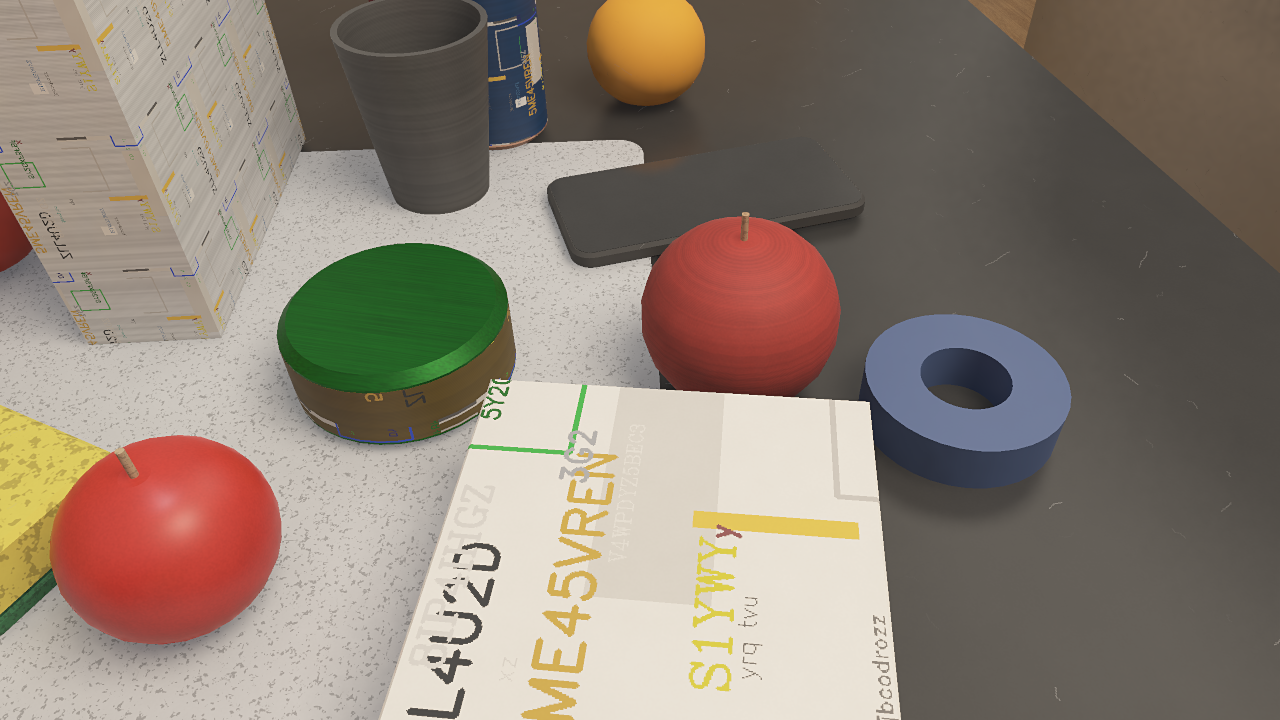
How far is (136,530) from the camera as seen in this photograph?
0.247 m

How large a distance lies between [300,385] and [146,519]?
0.088m

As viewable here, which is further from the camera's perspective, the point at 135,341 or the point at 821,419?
the point at 135,341

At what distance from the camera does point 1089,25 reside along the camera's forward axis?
0.751 metres

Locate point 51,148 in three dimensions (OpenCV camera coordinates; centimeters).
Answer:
(-20.5, -7.4, 32.3)

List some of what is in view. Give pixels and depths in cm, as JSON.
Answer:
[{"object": "phone", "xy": [697, 195], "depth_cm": 44.2}]

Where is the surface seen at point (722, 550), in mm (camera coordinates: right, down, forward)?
(22, 51, 248)

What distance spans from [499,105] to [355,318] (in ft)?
0.590

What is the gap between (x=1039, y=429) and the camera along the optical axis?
0.313 metres

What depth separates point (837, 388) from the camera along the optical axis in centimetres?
35.7

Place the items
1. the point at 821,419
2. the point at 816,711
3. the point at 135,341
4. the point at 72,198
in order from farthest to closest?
the point at 135,341
the point at 72,198
the point at 821,419
the point at 816,711

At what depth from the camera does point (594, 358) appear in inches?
14.60

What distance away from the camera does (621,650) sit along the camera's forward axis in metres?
0.227

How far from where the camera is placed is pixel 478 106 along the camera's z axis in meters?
0.424

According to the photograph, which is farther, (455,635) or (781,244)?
(781,244)

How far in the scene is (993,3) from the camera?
2409 mm

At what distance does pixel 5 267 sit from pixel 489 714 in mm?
338

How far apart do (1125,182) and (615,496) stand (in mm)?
340
